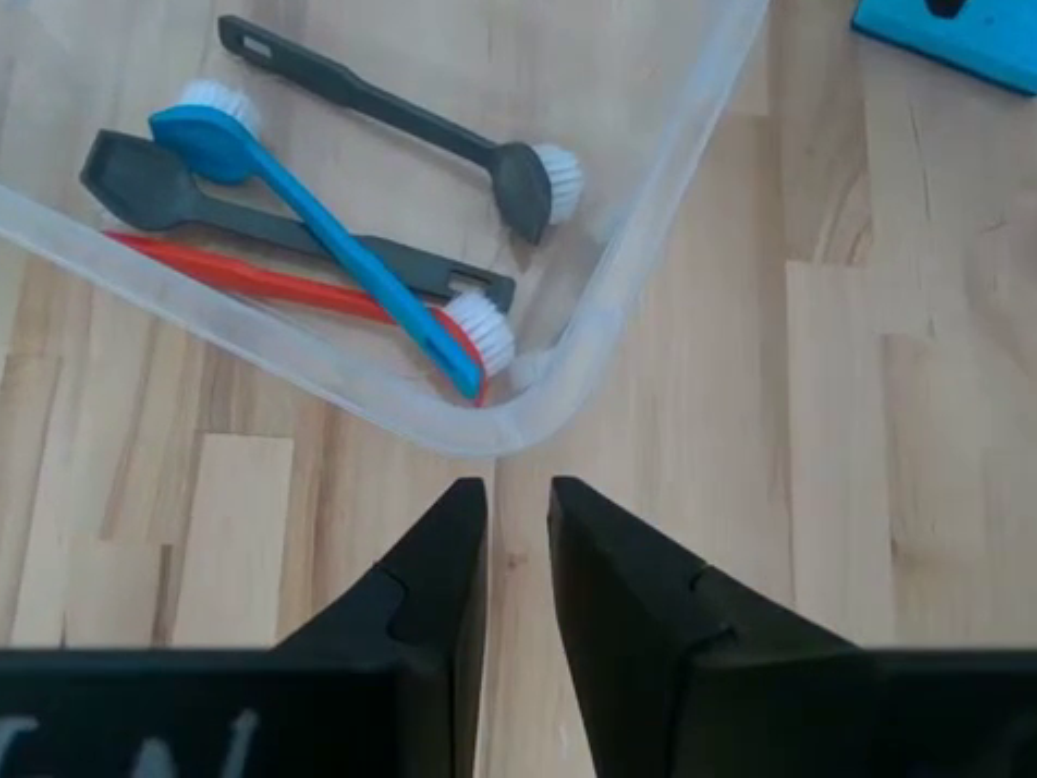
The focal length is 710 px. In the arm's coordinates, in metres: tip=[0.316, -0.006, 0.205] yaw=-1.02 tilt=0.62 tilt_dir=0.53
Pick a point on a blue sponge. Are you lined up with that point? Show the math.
Blue sponge: pixel (987, 33)
Where the gripper would land if lowered straight down: (474, 566)
Gap right in the image ≈ 0.267 m
Gap up in the image ≈ 0.267 m
Image right, in the arm's axes = (cos(yaw), sin(yaw)) = (cos(-1.02), sin(-1.02)) = (0.523, -0.852)
Image up, in the arm's axes = (-sin(yaw), cos(yaw)) = (0.852, 0.523)
Move = gap right × image right + gap up × image up = 0.267 × (0.523, -0.852) + 0.267 × (0.852, 0.523) = (0.367, -0.088) m
New position = tip + move = (0.316, -0.006) + (0.367, -0.088) = (0.683, -0.094) m
Length of the move = √(0.367² + (-0.088)²) = 0.377 m
Lined up (within 0.02 m)? 0.377 ≥ 0.02, so no
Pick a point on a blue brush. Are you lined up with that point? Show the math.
Blue brush: pixel (208, 125)
Where the gripper would land if lowered straight down: (474, 566)
Gap right in the image ≈ -0.119 m
Gap up in the image ≈ 0.186 m
Image right, in the arm's axes = (cos(yaw), sin(yaw)) = (cos(-1.02), sin(-1.02)) = (0.523, -0.852)
Image up, in the arm's axes = (-sin(yaw), cos(yaw)) = (0.852, 0.523)
Move = gap right × image right + gap up × image up = -0.119 × (0.523, -0.852) + 0.186 × (0.852, 0.523) = (0.096, 0.199) m
New position = tip + move = (0.316, -0.006) + (0.096, 0.199) = (0.412, 0.193) m
Length of the move = √(0.096² + 0.199²) = 0.221 m
Lined up (within 0.02 m)? 0.221 ≥ 0.02, so no
